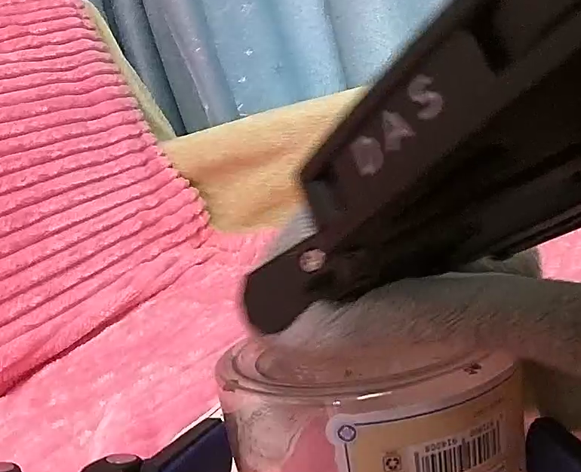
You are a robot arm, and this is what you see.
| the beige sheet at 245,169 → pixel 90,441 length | 355 mm. |
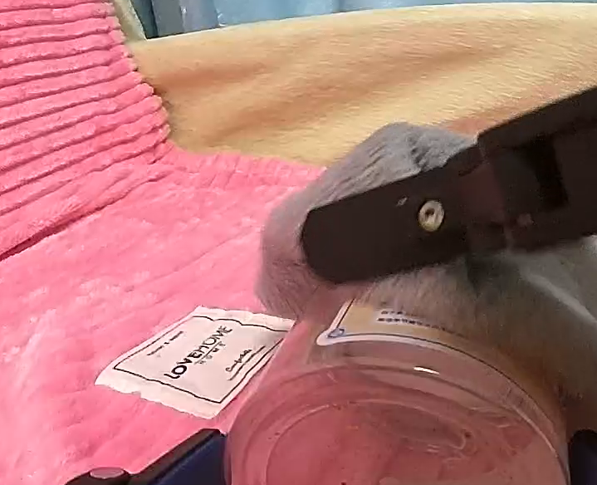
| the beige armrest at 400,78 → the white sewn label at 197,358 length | 337 mm. |
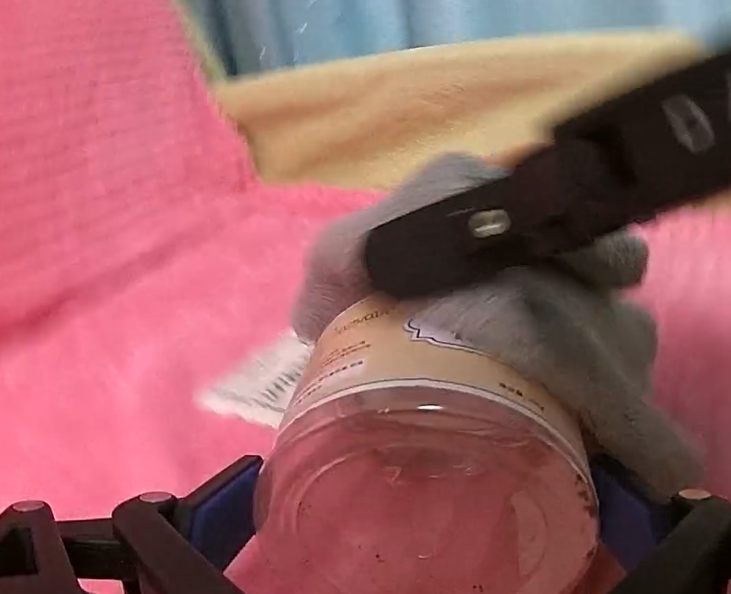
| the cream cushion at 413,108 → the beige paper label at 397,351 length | 434 mm. |
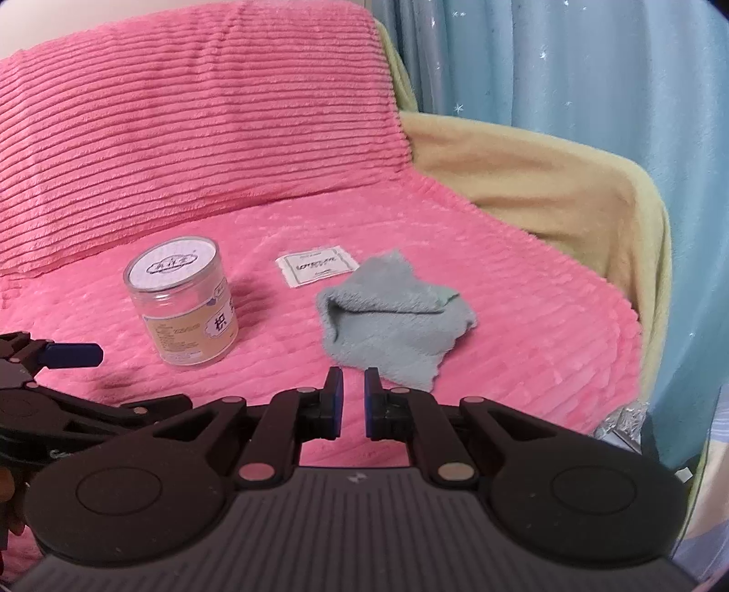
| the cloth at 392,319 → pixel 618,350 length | 192 mm. |
